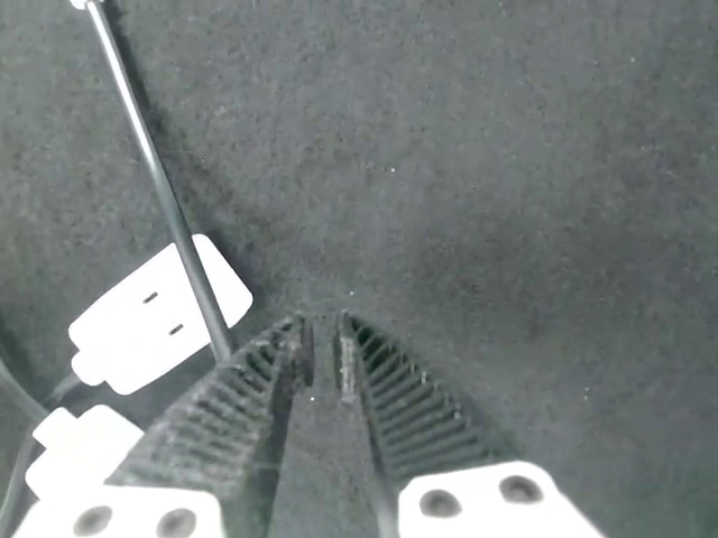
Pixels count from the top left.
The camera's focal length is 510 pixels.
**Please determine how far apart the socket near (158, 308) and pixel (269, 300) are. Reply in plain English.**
That's roughly 35 millimeters.

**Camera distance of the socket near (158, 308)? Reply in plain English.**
Estimated at 150 millimeters.

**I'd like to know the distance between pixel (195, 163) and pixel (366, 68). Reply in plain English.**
About 63 millimeters, straight-line.

